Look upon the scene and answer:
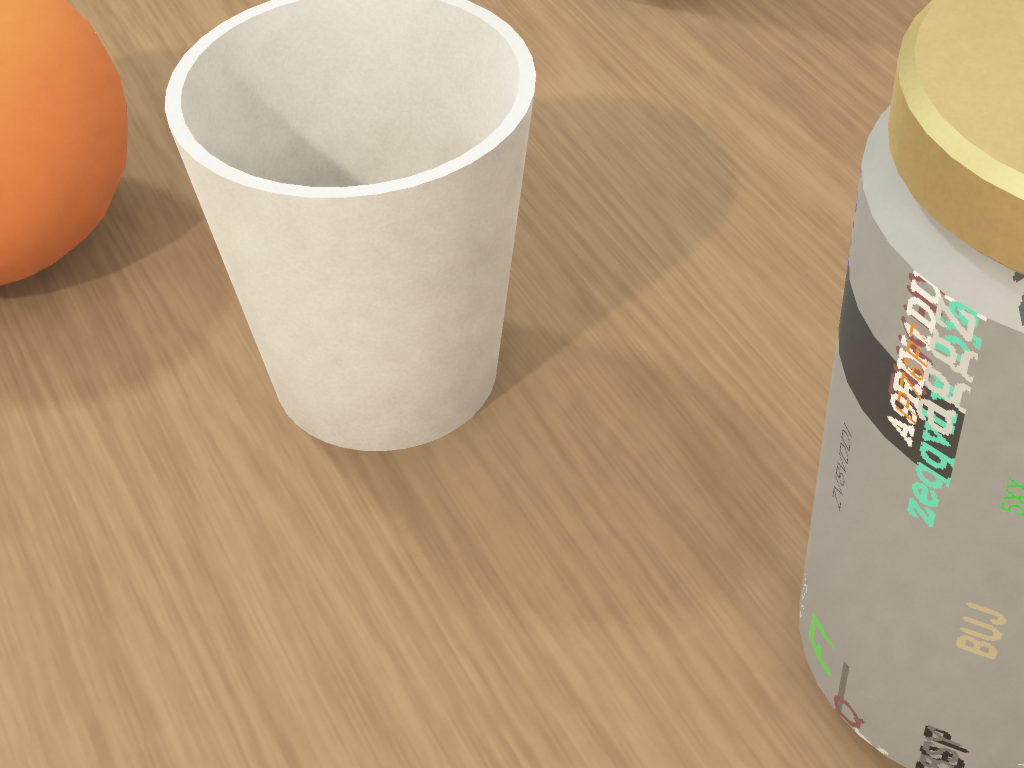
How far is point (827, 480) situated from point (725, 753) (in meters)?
0.058

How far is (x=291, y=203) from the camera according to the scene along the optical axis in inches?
11.71

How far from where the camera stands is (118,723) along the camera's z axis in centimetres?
31.0

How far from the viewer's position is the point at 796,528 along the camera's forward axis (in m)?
0.338

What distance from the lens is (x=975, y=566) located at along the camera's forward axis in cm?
24.8

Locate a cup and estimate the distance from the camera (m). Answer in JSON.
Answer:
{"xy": [372, 262], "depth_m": 0.309}

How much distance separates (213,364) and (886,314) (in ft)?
0.613

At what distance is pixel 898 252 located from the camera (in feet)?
0.748

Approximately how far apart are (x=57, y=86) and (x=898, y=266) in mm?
209

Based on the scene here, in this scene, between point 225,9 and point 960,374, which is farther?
point 225,9

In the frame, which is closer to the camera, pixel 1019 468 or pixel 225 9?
pixel 1019 468

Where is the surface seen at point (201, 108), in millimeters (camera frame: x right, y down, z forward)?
(-62, -55, 331)

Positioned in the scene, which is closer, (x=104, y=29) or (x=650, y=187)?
(x=650, y=187)

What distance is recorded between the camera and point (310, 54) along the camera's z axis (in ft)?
1.147

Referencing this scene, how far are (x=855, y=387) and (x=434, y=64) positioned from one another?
13.6cm

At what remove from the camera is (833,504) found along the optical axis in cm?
27.5

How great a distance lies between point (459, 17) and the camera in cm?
33.9

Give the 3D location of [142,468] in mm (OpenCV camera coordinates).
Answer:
(-79, 18, 356)
